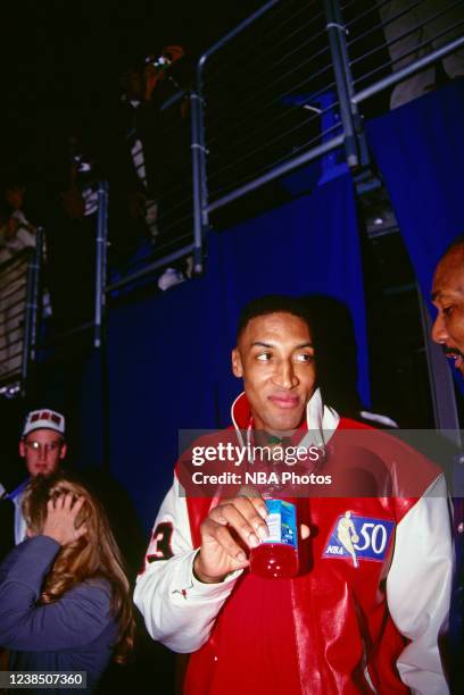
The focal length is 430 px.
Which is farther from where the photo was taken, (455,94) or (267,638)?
(455,94)

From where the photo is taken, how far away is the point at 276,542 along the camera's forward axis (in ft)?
3.38

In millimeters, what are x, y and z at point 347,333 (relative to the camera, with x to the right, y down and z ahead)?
(565, -70, 2088)

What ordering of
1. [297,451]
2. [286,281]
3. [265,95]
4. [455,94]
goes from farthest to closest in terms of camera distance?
[265,95]
[286,281]
[455,94]
[297,451]

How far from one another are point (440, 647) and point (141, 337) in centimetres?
267

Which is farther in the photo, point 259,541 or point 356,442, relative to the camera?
point 356,442

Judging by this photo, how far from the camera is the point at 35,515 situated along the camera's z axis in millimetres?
2363

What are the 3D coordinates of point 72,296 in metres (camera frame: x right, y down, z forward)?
(-1.63, -0.52, 4.37)

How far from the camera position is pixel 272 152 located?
312 cm

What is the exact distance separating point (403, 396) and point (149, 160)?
9.71 feet

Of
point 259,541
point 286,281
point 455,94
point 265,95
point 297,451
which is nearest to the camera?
point 259,541

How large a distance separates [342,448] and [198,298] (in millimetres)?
1737

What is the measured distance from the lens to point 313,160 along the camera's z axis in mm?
2514

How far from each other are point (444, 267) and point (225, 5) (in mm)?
2844

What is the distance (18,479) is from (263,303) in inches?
151

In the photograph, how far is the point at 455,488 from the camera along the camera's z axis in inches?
62.9

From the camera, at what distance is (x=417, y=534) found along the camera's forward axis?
4.29ft

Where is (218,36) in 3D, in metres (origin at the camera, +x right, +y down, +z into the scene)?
(-0.10, -2.39, 3.28)

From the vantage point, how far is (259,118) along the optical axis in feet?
10.4

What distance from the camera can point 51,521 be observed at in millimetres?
2271

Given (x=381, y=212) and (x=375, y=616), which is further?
(x=381, y=212)

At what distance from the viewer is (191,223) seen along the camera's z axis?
3.56 meters

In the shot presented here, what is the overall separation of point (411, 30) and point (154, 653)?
397cm
